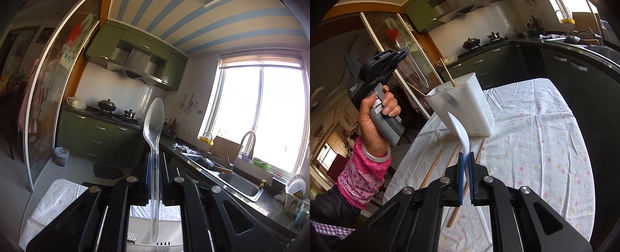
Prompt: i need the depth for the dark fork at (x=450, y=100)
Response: 26.4cm.

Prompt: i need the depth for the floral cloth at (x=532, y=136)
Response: 24.4cm.

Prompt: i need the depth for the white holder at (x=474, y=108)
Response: 25.9cm.

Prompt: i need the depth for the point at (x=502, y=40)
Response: 150.3cm.

